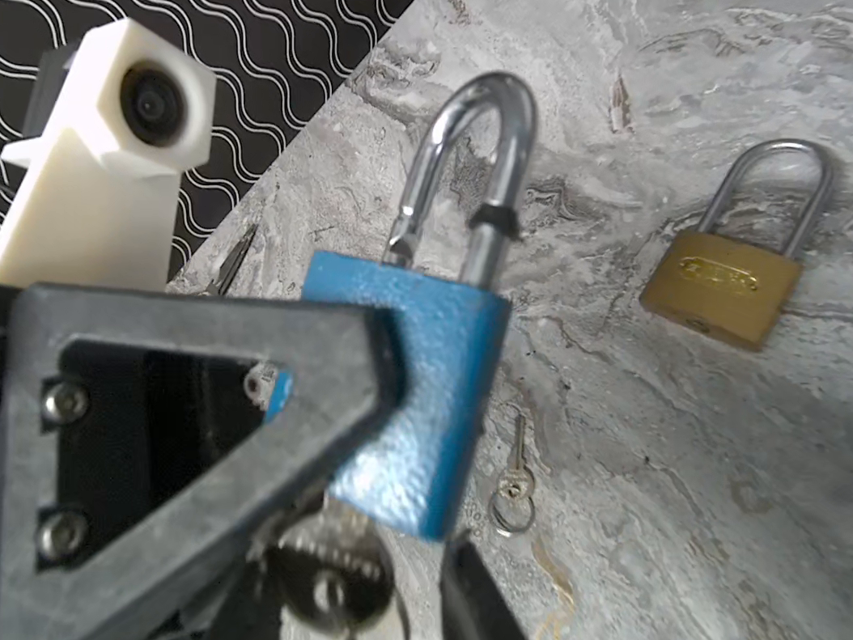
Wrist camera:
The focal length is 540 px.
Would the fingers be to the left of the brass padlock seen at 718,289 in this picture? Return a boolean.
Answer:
True
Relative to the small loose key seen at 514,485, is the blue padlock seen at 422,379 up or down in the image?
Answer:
Up
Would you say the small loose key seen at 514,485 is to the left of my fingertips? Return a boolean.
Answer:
False
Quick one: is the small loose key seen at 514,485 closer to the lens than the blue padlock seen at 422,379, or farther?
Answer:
Farther
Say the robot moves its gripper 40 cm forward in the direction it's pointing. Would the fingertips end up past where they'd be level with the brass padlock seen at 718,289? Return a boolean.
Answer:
True
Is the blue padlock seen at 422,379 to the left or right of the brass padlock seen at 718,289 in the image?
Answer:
Left
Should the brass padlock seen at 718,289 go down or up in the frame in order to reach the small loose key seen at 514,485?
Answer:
Down
